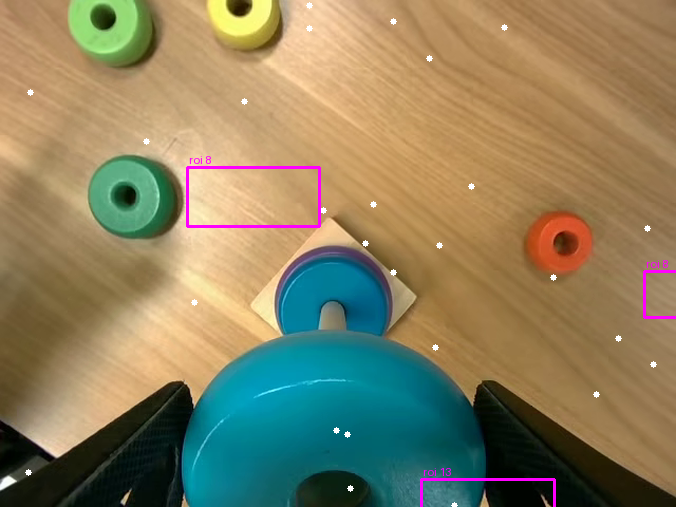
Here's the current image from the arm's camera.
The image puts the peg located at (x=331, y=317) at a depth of two hundred eight millimetres.
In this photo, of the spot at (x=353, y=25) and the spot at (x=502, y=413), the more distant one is the spot at (x=353, y=25).
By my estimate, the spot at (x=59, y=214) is three hundred three millimetres from the camera.
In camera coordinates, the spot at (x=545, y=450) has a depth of sixty-one millimetres.
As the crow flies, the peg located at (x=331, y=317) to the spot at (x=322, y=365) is one hundred thirty-six millimetres.
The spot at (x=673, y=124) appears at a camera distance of two hundred eighty-eight millimetres.
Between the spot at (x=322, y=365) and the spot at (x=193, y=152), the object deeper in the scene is the spot at (x=193, y=152).
